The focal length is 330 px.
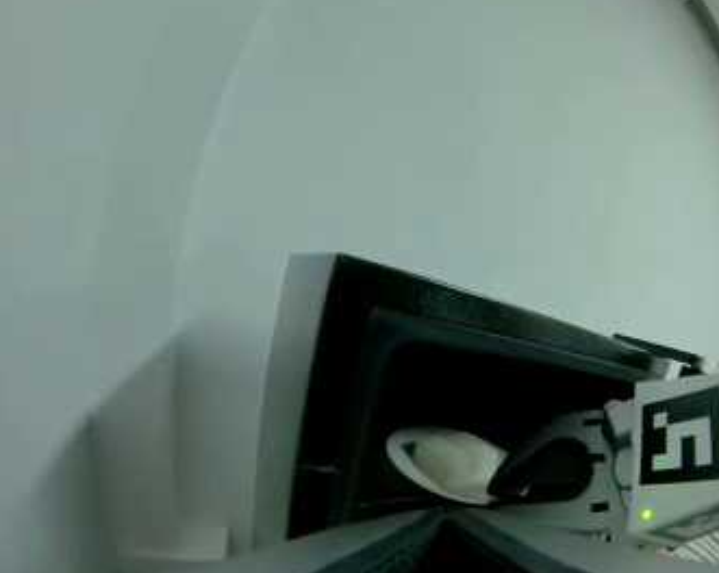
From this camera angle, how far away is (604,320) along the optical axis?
2.747 feet

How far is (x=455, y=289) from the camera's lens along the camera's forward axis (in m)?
0.16

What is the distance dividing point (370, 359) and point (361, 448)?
51 millimetres

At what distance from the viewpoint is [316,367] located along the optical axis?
0.15 metres

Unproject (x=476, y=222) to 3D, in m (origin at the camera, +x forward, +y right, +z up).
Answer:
(0.696, 0.251, 0.148)

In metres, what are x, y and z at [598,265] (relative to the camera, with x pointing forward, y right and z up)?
(0.803, 0.685, 0.089)

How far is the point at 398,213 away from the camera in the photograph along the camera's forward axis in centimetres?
65.0

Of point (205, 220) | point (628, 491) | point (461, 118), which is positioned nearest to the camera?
point (628, 491)

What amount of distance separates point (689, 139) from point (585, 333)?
1483mm

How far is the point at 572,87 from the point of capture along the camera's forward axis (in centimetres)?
72.3

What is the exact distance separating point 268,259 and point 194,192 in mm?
168

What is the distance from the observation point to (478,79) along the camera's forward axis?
66.0cm

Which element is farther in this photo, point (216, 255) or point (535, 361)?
point (216, 255)

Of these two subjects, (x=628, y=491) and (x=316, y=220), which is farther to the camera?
(x=316, y=220)

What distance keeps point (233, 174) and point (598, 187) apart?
0.90 m

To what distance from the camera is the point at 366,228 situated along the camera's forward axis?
639mm

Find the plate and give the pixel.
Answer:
[442,456]

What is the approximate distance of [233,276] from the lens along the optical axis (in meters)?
0.59
